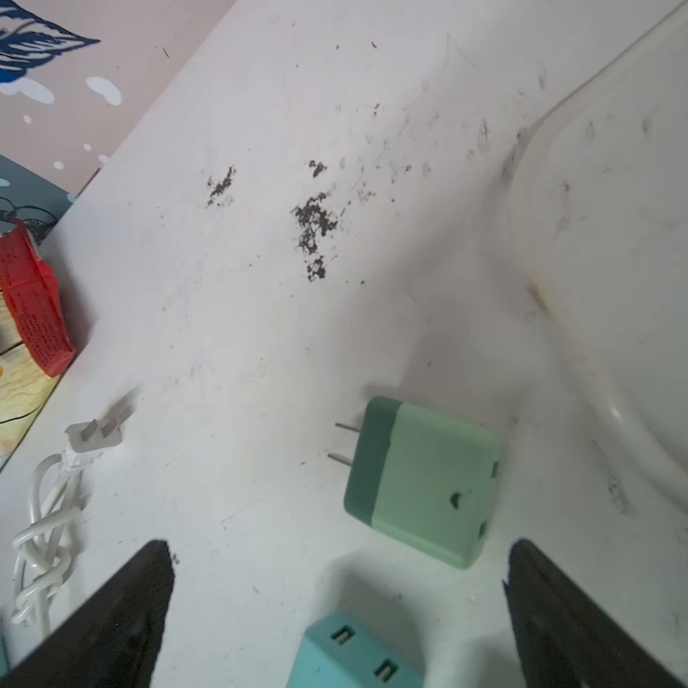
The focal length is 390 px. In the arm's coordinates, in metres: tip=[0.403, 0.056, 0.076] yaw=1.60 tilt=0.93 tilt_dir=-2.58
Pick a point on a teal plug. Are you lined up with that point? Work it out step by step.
Teal plug: at (342, 657)
Spot straight below the gripper: (399, 535)
Error right in the image ≈ -0.024 m
Error up in the image ≈ -0.036 m
Image right, in the arm's axes = (cos(yaw), sin(yaw)) = (cos(1.60), sin(1.60)) = (-0.029, 1.000)
Image up, in the arm's axes = (-sin(yaw), cos(yaw)) = (-1.000, -0.029)
Move = error right × image right + error up × image up = -0.024 × (-0.029, 1.000) + (-0.036) × (-1.000, -0.029) = (0.037, -0.023) m
Target = tip + move = (0.403, 0.056) + (0.037, -0.023) = (0.440, 0.033) m
Distance to move = √(0.037² + (-0.023)²) = 0.044 m
Lined up (within 0.02 m)? 0.044 ≥ 0.02, so no
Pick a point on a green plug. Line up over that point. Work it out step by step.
Green plug: at (422, 479)
Spot straight below the gripper: (399, 535)
Error right in the image ≈ 0.009 m
Error up in the image ≈ 0.017 m
Image right, in the arm's axes = (cos(yaw), sin(yaw)) = (cos(1.60), sin(1.60)) = (-0.029, 1.000)
Image up, in the arm's axes = (-sin(yaw), cos(yaw)) = (-1.000, -0.029)
Move = error right × image right + error up × image up = 0.009 × (-0.029, 1.000) + 0.017 × (-1.000, -0.029) = (-0.017, 0.009) m
Target = tip + move = (0.403, 0.056) + (-0.017, 0.009) = (0.386, 0.065) m
Distance to move = √((-0.017)² + 0.009²) = 0.019 m
Already lined up (within 0.02 m)? 0.019 < 0.02, so yes
